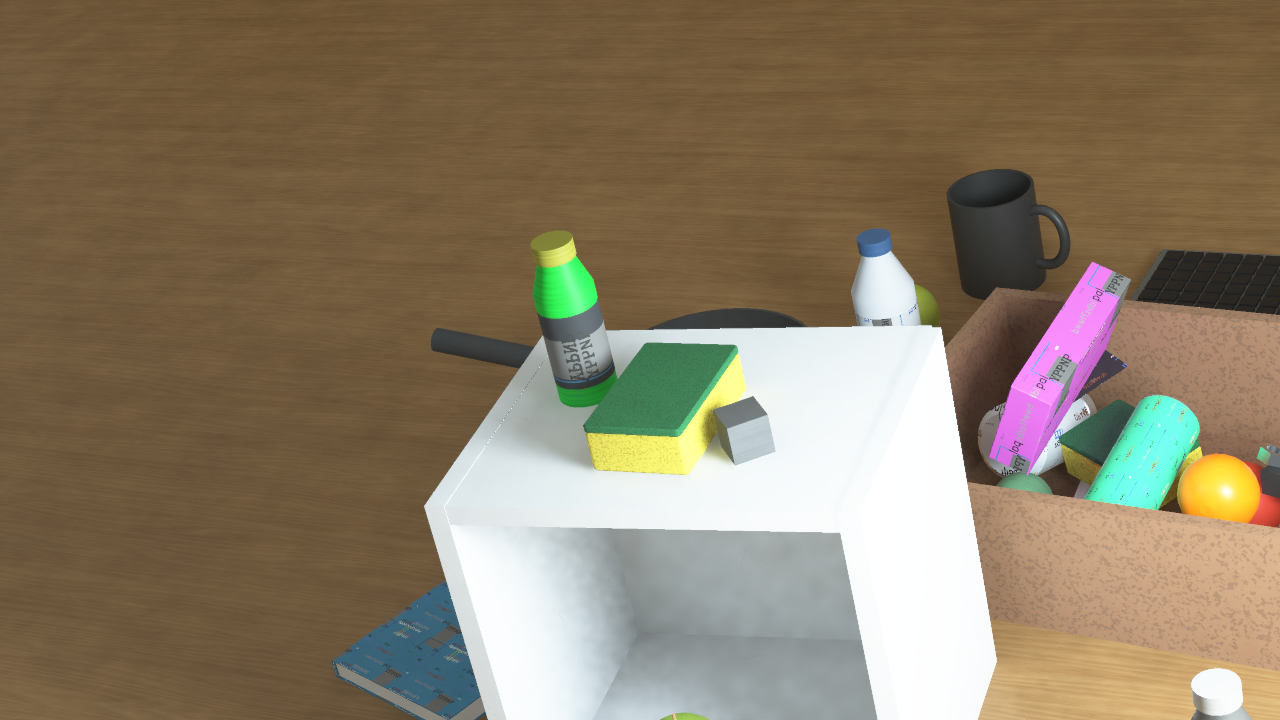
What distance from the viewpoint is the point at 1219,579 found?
174.1cm

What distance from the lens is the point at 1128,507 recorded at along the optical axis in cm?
176.5

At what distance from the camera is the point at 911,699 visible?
161.7 centimetres

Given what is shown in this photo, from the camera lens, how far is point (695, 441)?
1.60m

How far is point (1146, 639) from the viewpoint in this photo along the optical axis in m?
1.81

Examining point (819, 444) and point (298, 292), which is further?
point (298, 292)

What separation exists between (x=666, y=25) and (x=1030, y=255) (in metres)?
0.96

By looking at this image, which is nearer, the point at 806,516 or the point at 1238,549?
the point at 806,516

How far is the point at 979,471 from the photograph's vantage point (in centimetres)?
206.3

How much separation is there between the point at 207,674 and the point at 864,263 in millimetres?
673

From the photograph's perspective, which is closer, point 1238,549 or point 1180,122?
point 1238,549

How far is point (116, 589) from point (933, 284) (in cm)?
84.1

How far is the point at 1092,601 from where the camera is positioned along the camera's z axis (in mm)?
1817

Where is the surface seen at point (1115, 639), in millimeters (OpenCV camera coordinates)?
(362, 213, 1824)

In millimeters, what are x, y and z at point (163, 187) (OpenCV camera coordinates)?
(-599, -217, 3015)

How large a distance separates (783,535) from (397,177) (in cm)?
117.9

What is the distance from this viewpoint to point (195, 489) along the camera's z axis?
91.59 inches
